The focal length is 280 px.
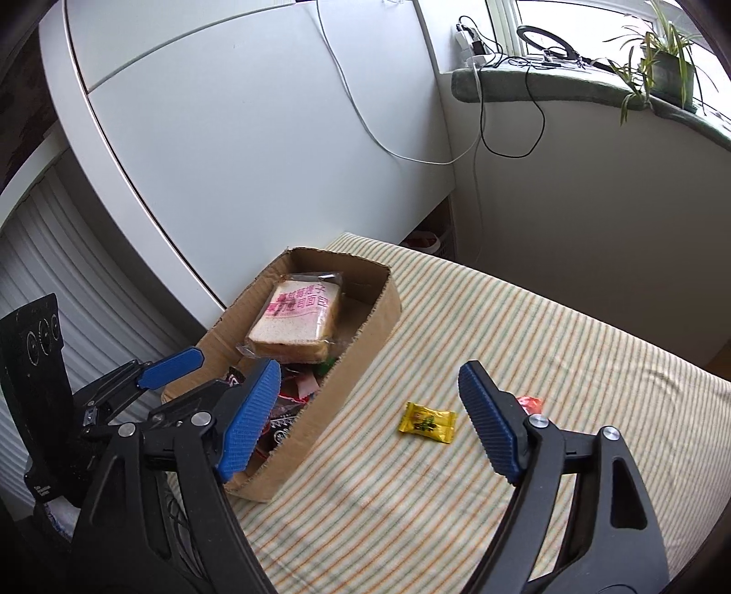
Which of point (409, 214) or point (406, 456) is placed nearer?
point (406, 456)

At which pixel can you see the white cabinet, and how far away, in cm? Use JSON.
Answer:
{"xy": [256, 137], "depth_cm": 30.6}

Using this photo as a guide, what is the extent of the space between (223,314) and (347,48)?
17.34 inches

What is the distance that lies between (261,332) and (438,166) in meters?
0.55

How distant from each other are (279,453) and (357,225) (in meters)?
0.40

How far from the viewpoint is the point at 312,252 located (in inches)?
13.27

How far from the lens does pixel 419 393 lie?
239mm

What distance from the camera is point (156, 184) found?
236mm

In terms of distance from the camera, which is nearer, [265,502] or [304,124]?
[265,502]

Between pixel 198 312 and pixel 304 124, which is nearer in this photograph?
pixel 198 312

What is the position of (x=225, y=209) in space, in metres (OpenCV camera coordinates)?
(-0.178, -0.099, 0.314)

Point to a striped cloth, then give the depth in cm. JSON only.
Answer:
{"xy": [525, 329], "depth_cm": 24.6}

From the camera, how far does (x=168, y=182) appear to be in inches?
9.69

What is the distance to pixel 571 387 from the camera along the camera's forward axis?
190 millimetres

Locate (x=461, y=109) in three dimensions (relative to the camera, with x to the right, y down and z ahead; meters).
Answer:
(0.211, -0.399, 0.510)

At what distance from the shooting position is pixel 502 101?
1.424 feet

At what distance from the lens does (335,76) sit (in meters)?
0.34

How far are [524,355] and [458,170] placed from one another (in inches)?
21.58

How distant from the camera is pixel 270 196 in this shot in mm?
356
